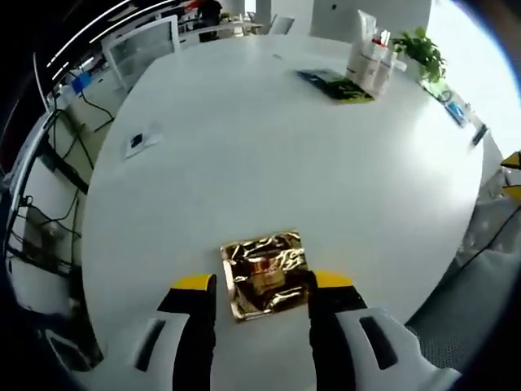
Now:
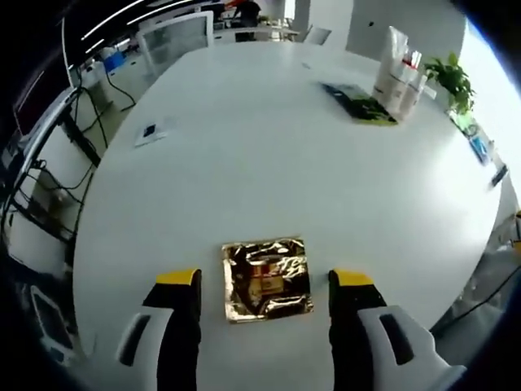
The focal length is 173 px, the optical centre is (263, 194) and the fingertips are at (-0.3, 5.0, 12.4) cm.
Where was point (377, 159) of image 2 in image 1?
[361, 134]
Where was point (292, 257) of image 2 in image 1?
[290, 249]
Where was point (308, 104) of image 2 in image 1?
[286, 93]
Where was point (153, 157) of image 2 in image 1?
[145, 166]
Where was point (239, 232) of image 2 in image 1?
[236, 230]
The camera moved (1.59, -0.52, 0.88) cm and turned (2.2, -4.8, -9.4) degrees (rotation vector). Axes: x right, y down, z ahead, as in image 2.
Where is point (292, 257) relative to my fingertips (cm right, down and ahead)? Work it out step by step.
Match in image 1: (290, 249)
Lens distortion: small
With the camera's turn undone = (290, 249) rotated by (-2.2, 4.8, 9.4) degrees = (295, 262)
Parallax in y = 262 - 257 = 5 px, too small to triangulate
Depth by eye ~ 12.2 cm
Right of the camera ~ 2.2 cm
Down from the camera ~ 4.6 cm
Offset = (right, down, depth) - fingertips = (2.2, 4.6, 12.2) - (-0.3, 5.0, 12.4) = (2.5, -0.4, -0.2) cm
Would closing now pinch that exact spot? maybe
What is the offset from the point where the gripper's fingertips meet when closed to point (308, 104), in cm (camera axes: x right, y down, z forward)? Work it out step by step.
Match in image 1: (286, 93)
Lens distortion: too large to triangulate
Depth by eye ~ 23.9 cm
Right of the camera ~ 7.0 cm
Down from the camera ~ -14.1 cm
Offset = (right, down, depth) - fingertips = (7.0, -14.1, 23.9) - (-0.3, 5.0, 12.4) = (7.3, -19.1, 11.5) cm
Would closing now pinch that exact spot? no
